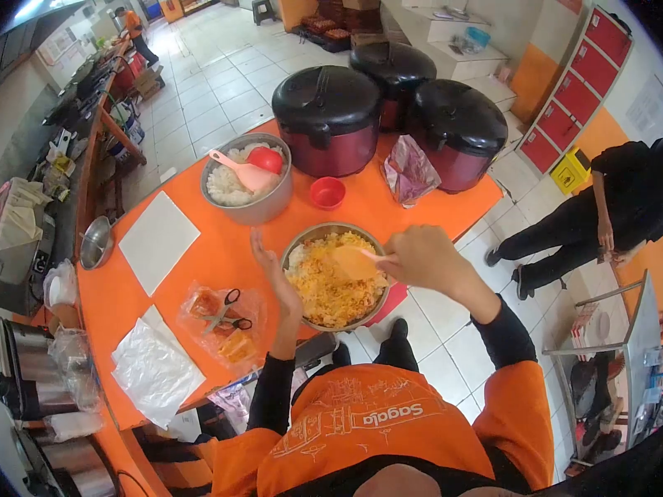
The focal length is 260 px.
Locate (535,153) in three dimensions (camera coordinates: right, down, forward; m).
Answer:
(1.925, -0.891, 1.680)

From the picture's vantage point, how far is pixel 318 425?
26.6 centimetres

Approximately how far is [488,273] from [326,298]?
1479mm

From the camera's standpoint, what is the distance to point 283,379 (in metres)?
0.388

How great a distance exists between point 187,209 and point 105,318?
46.3 cm

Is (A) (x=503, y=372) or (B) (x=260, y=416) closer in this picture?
(A) (x=503, y=372)

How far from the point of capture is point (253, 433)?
308 millimetres

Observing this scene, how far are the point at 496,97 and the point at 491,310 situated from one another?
7.638 feet

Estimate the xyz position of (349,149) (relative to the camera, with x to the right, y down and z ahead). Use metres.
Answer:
(0.046, -0.245, 0.592)

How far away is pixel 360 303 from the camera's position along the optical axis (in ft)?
1.611

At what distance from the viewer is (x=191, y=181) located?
72.4 cm

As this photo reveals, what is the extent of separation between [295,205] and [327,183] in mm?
106

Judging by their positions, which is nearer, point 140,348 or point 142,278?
point 140,348

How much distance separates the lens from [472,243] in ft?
5.001

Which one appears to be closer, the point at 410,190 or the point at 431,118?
the point at 431,118

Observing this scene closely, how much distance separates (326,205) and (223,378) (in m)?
0.506

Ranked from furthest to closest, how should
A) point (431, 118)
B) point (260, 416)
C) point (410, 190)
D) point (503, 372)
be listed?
point (410, 190), point (431, 118), point (260, 416), point (503, 372)

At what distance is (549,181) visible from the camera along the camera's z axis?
70.82 inches

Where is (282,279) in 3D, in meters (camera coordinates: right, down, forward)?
(-0.074, 0.047, 0.377)

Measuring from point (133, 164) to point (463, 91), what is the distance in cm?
269.1

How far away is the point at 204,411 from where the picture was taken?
1.063 metres

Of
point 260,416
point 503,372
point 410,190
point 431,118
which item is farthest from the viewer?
point 410,190

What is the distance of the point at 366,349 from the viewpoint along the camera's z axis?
1.311m
